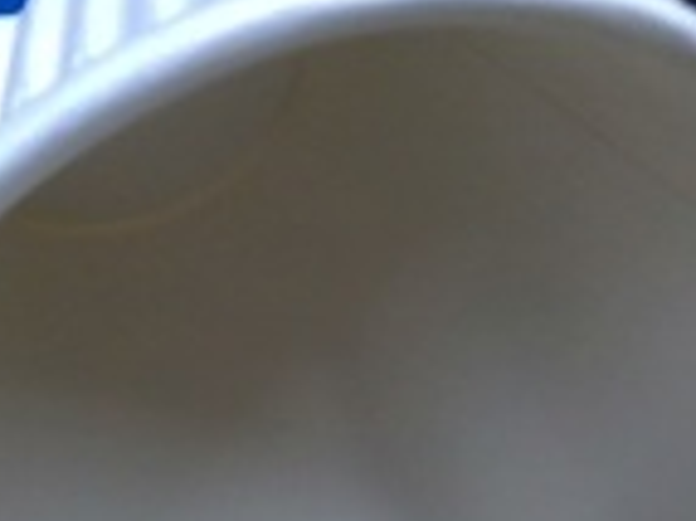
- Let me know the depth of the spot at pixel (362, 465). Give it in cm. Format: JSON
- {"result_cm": 10.8}
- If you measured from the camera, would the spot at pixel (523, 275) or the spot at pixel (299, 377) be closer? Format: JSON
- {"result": "spot at pixel (523, 275)"}
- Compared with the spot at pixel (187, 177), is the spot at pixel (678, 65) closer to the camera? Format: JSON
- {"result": true}
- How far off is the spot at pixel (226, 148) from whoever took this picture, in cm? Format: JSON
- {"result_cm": 13.4}
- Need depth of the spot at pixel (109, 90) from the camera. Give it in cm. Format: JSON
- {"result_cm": 5.0}
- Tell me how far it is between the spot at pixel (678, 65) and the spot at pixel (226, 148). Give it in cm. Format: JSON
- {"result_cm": 7.7}
